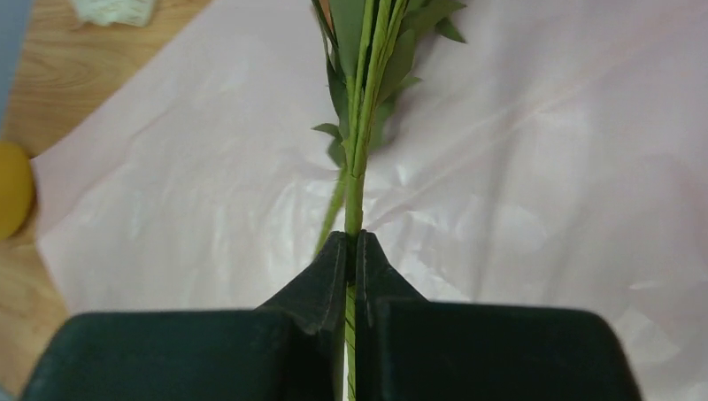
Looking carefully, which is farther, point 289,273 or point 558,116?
point 289,273

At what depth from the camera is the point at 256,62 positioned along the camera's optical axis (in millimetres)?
334

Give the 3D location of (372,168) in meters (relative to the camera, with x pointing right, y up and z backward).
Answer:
(0.013, 0.024, -0.279)

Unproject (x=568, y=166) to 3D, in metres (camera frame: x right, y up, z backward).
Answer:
(0.130, 0.020, -0.230)

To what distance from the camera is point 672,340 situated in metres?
0.201

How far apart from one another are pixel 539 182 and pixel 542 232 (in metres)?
0.031

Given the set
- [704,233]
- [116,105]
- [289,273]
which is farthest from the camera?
[116,105]

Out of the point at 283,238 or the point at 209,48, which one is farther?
the point at 209,48

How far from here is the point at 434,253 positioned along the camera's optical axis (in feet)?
0.836

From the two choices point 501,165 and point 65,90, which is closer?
point 501,165

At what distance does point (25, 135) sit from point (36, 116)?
29mm

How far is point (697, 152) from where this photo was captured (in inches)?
8.12

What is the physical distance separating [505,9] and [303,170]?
18.4 centimetres

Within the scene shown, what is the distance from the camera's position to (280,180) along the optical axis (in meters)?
0.310

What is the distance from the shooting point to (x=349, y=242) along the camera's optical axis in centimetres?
12.8

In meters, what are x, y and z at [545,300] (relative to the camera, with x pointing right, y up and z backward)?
(0.113, -0.059, -0.224)

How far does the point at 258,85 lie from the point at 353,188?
9.09 inches

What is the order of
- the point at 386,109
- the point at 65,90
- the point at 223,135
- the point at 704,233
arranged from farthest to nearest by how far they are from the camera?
the point at 65,90 → the point at 223,135 → the point at 386,109 → the point at 704,233

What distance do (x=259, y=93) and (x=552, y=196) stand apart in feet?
0.798

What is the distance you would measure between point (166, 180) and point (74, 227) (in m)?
0.109

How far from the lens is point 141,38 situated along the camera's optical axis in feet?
1.315

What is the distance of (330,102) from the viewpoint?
30.0 cm

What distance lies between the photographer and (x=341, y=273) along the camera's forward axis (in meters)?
0.099
